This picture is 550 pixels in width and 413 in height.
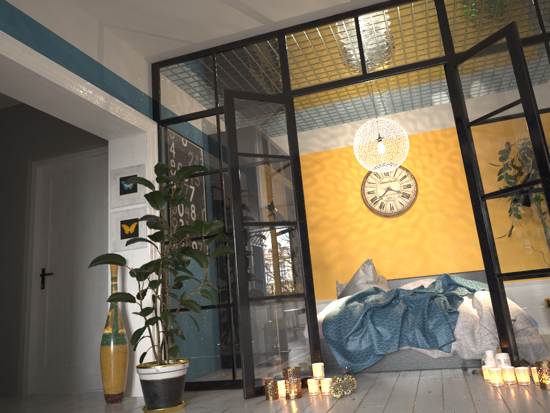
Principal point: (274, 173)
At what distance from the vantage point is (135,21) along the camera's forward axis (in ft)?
13.1

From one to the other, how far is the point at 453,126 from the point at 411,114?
56 cm

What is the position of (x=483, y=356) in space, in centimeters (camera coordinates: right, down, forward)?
(150, 131, 343)

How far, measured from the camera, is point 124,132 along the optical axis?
14.1ft

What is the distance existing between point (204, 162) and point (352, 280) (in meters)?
2.26

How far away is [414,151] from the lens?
6.33m

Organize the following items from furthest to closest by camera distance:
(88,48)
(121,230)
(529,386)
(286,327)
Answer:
(121,230) > (88,48) > (286,327) > (529,386)

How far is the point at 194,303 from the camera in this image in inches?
131

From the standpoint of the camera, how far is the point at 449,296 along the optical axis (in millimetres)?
4110

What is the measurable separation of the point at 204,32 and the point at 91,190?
199 centimetres

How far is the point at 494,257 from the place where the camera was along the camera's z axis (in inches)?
130

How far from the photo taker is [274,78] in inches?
166

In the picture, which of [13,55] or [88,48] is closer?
[13,55]

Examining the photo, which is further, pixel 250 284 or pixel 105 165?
pixel 105 165

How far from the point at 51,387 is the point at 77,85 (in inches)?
115

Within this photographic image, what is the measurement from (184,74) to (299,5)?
1.30 m

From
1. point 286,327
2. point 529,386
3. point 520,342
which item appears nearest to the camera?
point 529,386

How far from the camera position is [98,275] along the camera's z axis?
15.1 feet

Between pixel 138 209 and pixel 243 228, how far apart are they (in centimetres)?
115

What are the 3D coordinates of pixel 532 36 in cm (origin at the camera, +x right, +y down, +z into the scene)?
(195, -104, 360)

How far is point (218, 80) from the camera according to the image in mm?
4406

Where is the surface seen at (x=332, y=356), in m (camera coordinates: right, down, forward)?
(0.48, 1.55, 4.03)

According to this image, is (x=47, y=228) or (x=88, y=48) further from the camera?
(x=47, y=228)
